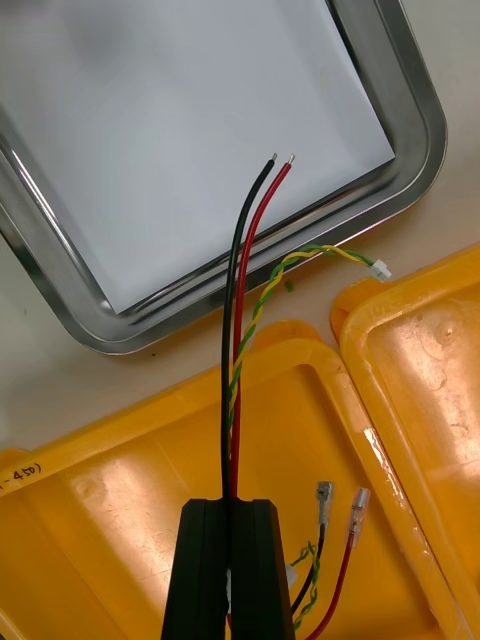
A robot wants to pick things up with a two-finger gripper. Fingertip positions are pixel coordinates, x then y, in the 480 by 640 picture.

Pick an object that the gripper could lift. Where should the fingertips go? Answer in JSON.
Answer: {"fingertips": [[219, 208], [279, 227]]}

